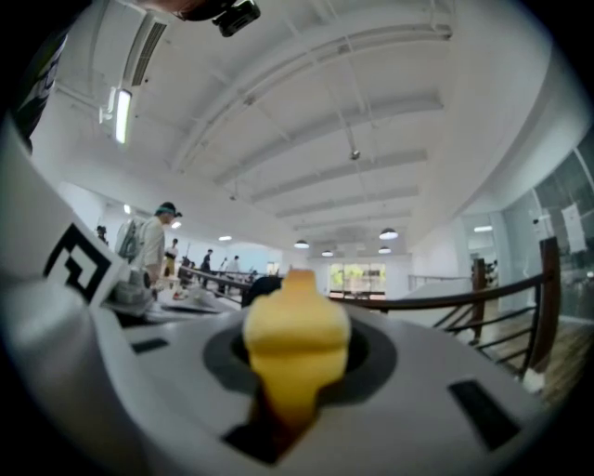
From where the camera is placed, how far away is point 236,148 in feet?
8.712

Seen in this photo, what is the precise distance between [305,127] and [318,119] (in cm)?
29.8

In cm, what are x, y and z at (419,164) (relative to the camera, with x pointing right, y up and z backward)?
(290.9, 173.3, -261.0)

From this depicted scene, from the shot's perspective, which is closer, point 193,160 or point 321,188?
point 193,160

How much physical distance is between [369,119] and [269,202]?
4026 millimetres

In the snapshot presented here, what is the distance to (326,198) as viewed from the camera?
4.679m

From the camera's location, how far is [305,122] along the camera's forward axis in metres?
2.132

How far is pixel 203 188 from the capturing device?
3761mm

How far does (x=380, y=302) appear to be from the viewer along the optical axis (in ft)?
2.612

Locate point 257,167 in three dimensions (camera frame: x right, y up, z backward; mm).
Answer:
(-1133, 1742, -3363)

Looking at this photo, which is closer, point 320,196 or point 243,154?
point 243,154

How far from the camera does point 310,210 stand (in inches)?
204.61

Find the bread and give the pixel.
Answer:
(296, 349)

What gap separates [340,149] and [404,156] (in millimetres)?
1584

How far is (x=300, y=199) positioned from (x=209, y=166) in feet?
9.834

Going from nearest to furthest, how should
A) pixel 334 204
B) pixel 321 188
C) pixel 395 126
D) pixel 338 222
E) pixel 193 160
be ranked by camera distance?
pixel 395 126, pixel 193 160, pixel 321 188, pixel 334 204, pixel 338 222

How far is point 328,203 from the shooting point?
4.935 meters

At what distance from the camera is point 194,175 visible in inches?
131.45
